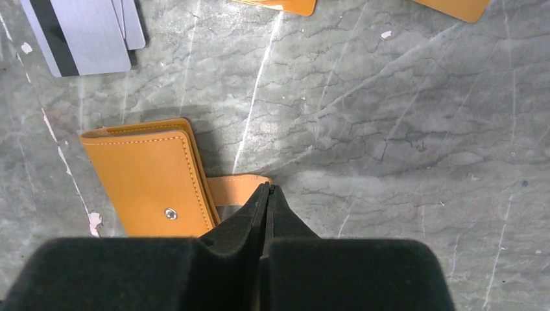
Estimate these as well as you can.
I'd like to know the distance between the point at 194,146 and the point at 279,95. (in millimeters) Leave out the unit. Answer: 57
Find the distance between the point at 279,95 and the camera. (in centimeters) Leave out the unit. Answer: 14.9
